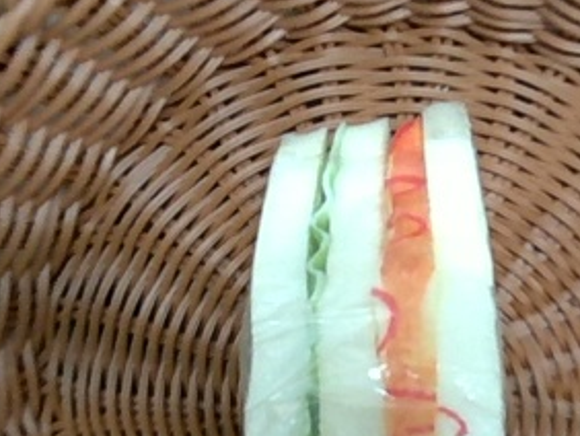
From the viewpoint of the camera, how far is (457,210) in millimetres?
154

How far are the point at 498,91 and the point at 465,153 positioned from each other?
7.6 cm

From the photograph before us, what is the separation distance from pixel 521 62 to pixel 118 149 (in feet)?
0.386

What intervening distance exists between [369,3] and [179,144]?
0.067 m

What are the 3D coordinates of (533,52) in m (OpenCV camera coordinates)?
(0.070, -0.048, 0.227)

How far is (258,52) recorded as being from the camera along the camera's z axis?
23.7 centimetres

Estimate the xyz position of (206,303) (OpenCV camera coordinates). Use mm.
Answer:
(-24, 25, 241)

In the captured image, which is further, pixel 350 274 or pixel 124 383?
pixel 124 383

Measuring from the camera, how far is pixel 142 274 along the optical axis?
0.799 feet

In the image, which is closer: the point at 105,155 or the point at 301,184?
the point at 301,184

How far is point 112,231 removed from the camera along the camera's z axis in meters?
0.246

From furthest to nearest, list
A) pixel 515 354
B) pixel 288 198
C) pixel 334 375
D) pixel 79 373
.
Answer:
pixel 79 373, pixel 515 354, pixel 288 198, pixel 334 375

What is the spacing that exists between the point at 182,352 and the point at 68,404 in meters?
0.038

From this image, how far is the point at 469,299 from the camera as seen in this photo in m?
0.145

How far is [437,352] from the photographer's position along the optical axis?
140 mm

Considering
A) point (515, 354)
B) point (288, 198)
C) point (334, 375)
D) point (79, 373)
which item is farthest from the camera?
point (79, 373)

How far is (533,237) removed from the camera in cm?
22.4

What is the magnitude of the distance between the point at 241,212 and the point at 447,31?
0.078 meters

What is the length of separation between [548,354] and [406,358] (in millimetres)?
100

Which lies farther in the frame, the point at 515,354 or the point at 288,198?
the point at 515,354

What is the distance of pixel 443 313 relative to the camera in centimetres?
14.4

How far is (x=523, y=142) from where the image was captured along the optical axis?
0.226 meters

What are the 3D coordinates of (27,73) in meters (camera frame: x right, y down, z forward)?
(-0.063, -0.035, 0.218)
